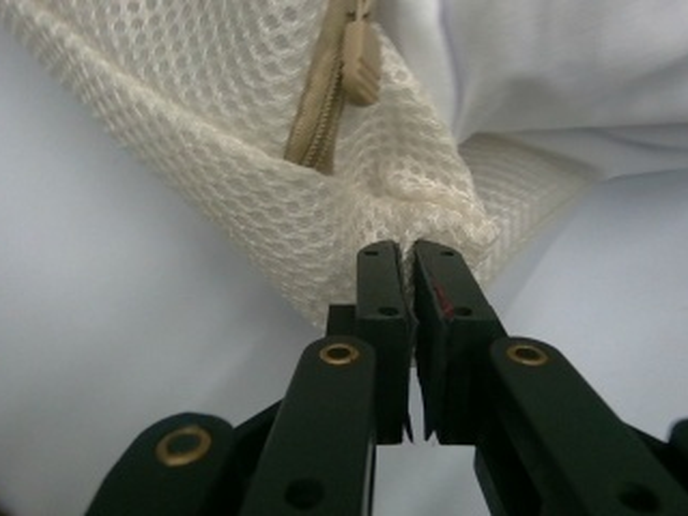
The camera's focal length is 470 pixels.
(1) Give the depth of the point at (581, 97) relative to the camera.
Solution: 127mm
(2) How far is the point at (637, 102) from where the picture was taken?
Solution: 126mm
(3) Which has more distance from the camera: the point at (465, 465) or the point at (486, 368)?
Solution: the point at (465, 465)
